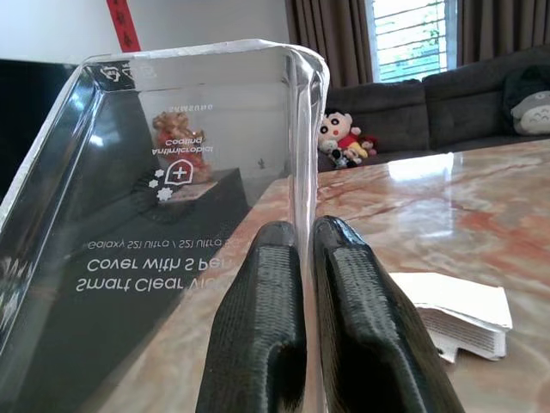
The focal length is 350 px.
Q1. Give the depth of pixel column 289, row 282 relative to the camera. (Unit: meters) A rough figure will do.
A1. Along the camera's viewing axis, pixel column 289, row 282 is 0.06 metres out.

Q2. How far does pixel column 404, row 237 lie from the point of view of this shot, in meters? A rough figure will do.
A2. Relative to the camera, pixel column 404, row 237 sits at a depth of 0.44 metres.

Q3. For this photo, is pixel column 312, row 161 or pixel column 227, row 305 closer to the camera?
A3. Between pixel column 312, row 161 and pixel column 227, row 305, the one that comes first in depth is pixel column 227, row 305.

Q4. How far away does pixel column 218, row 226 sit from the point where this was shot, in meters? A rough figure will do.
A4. Along the camera's viewing axis, pixel column 218, row 226 is 0.12 metres out.

